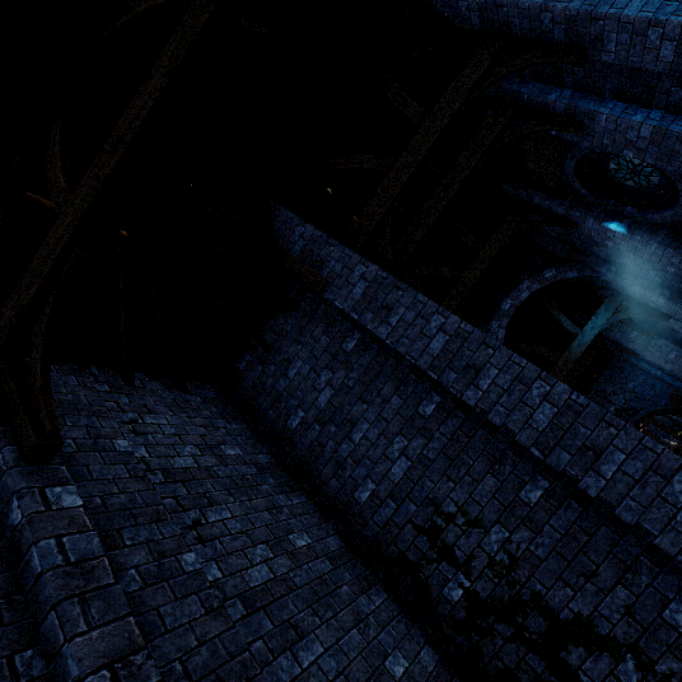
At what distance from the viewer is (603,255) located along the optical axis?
39.5ft

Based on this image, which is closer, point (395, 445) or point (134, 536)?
point (134, 536)

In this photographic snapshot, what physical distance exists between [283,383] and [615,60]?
6.96 meters

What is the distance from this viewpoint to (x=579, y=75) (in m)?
6.81

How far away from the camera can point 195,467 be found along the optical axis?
4.86 meters

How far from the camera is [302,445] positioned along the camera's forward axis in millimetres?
6337

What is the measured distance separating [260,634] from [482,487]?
2940 mm

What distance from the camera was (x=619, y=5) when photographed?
17.1 ft

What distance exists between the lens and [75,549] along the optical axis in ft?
9.87

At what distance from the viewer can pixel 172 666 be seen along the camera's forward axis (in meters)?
2.82

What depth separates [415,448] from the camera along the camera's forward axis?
5519 mm

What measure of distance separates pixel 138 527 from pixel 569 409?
4.48m

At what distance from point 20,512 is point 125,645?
1.26 meters

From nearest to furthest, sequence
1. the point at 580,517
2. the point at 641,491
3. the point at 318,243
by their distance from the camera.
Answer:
the point at 641,491
the point at 580,517
the point at 318,243

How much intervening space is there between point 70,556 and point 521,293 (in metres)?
13.6

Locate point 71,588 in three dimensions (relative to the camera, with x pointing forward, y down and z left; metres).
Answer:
(2.76, 1.64, 1.79)

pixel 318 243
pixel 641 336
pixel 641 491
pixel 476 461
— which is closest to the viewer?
pixel 641 491

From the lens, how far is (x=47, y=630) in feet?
8.63

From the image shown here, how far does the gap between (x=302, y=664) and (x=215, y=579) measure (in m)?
0.99

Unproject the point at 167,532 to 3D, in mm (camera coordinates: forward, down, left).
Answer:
(3767, 1737, 1581)

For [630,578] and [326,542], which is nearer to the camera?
[630,578]

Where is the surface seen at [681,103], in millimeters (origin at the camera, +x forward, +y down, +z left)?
(6116, -3636, -5207)

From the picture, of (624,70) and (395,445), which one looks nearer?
(395,445)
